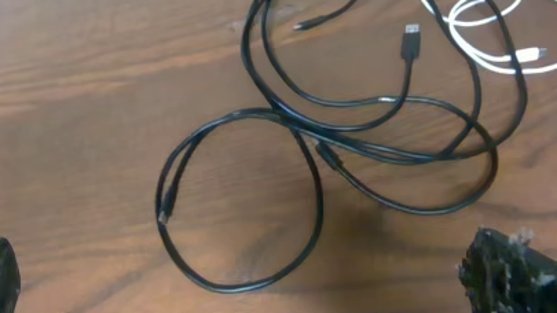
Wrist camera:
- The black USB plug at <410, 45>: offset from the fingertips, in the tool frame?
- 15.7 cm to the right, 3.5 cm down, 31.6 cm forward
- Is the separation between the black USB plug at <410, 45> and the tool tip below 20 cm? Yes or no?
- no
